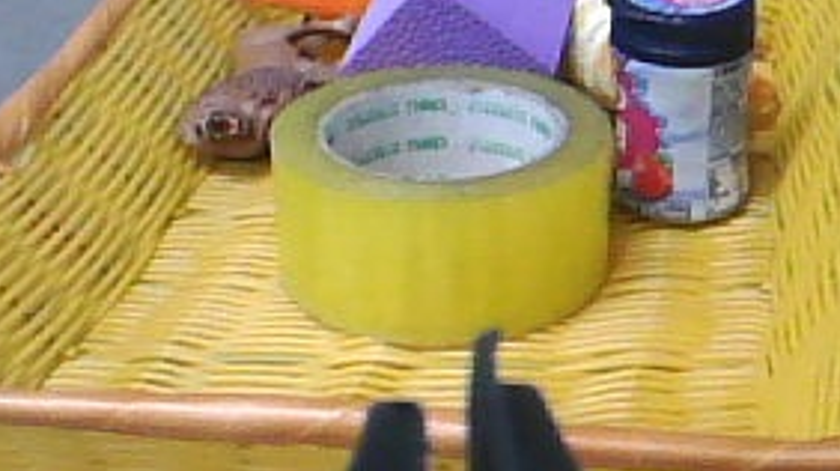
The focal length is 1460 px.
<question>To place the yellow basket at column 159, row 460 at the dark-lidded jar at column 686, row 96, which direction across the image would it travel, left or right?</question>
<answer>Right.</answer>
<question>What 3D move in camera directions (left/right, up/down, forward/back) takes the purple wedge sponge at column 469, row 1 to the position of the yellow basket at column 159, row 460? Give it in m.</question>
<answer>Left 0.077 m / down 0.120 m / back 0.183 m.</answer>
<question>Taking the dark-lidded jar at column 686, row 96 as the fixed target, in which direction, right or left, must the tape at column 442, row 201 travel within the frame?</question>
<answer>Right.</answer>
<question>Compared with the tape at column 442, row 201, is the dark-lidded jar at column 686, row 96 down or up in the picture?</question>
<answer>Up.</answer>
<question>Is the width of the tape at column 442, row 201 larger than 0.21 m?</question>
<answer>No.</answer>
